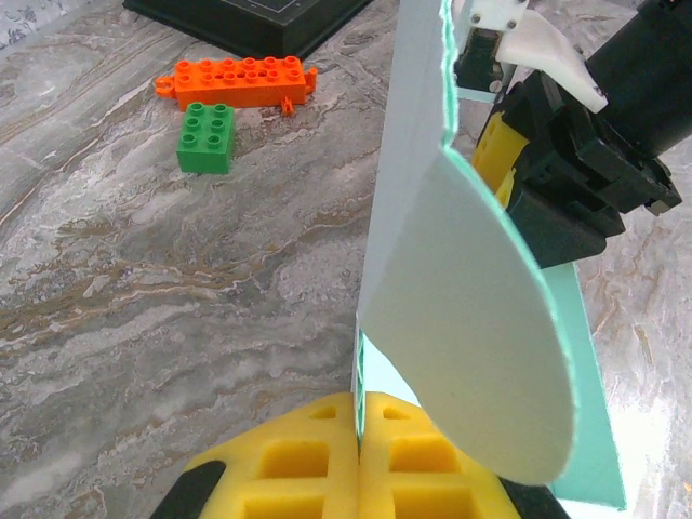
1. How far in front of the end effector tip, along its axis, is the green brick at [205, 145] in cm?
21.3
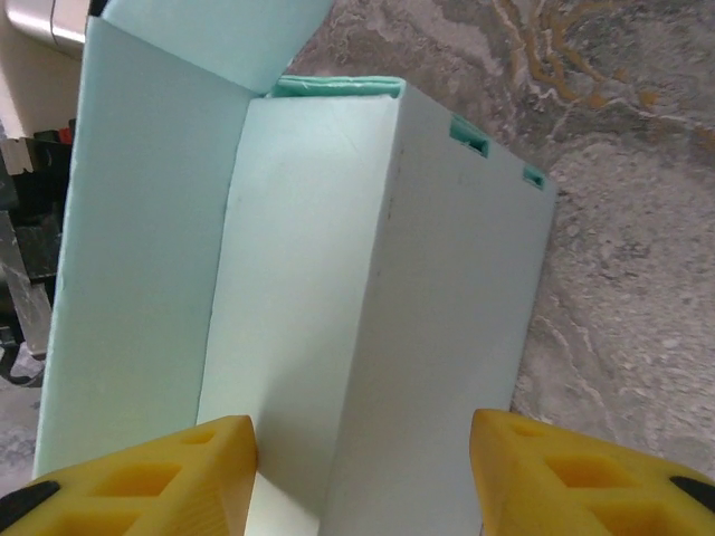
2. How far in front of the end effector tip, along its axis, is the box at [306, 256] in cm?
1.1
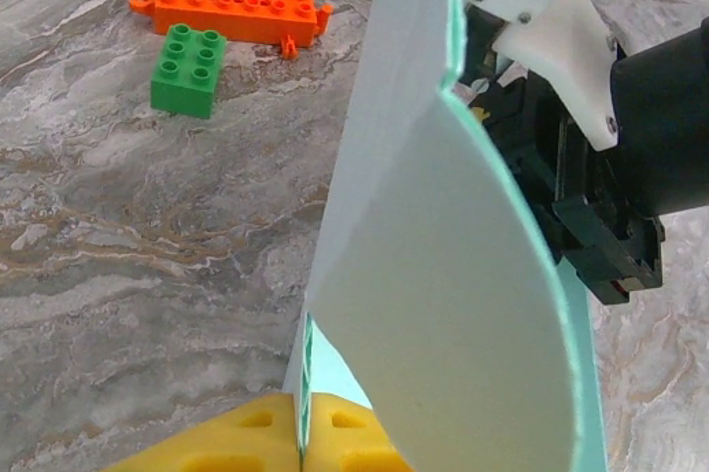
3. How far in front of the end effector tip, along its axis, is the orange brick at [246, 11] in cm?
27.2
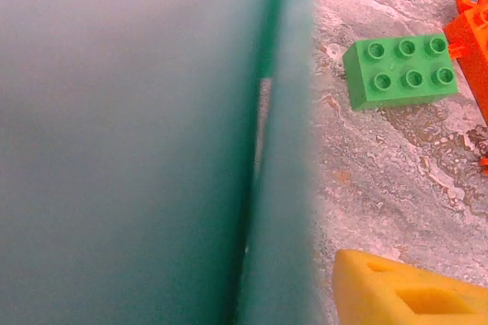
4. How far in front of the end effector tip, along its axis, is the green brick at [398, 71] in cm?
10.3
